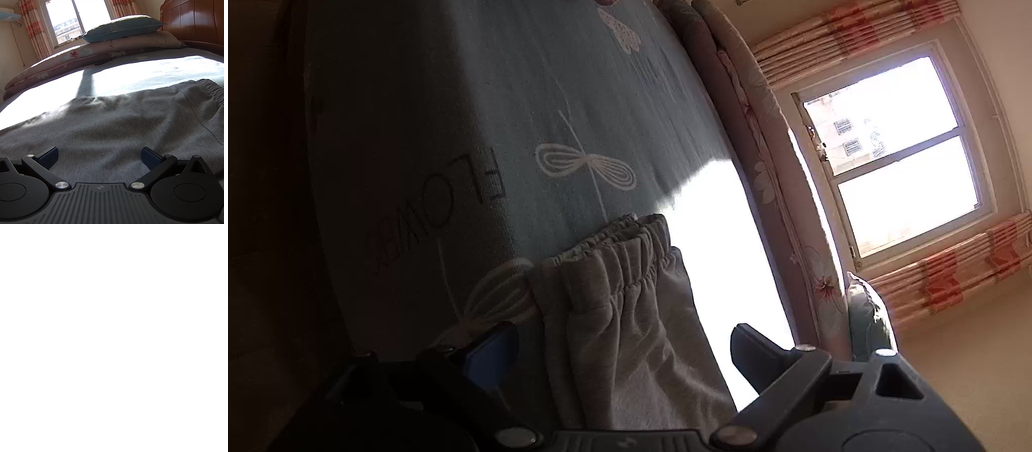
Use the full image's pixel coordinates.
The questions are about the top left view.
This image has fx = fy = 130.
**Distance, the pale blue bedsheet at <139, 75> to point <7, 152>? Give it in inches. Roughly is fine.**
Estimated: 18 in.

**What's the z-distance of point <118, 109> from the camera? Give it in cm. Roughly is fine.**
It's roughly 24 cm from the lens.

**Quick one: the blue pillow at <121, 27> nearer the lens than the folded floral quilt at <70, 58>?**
Yes.

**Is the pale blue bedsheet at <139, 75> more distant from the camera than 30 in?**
No.

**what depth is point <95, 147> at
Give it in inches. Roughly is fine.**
7 in.

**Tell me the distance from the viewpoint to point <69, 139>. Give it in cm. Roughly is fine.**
Somewhere near 20 cm.

